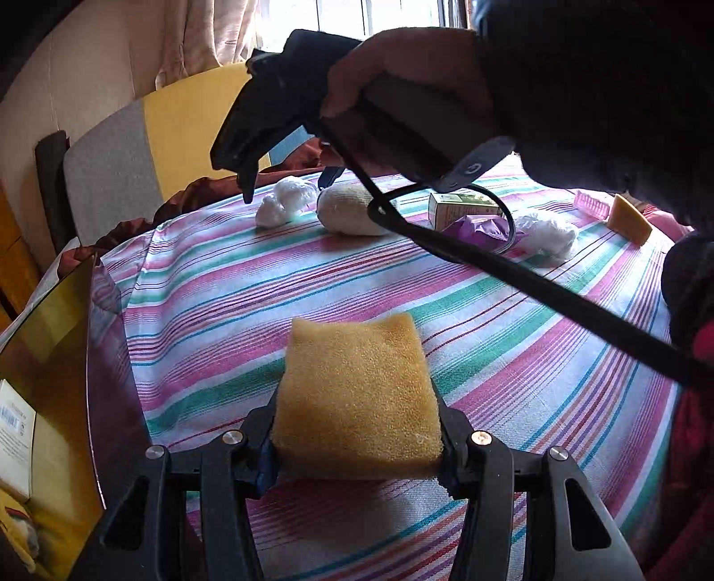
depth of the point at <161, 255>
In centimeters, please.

approx. 26.3 centimeters

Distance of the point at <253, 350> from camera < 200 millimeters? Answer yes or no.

yes

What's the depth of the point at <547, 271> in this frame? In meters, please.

approx. 0.192 meters

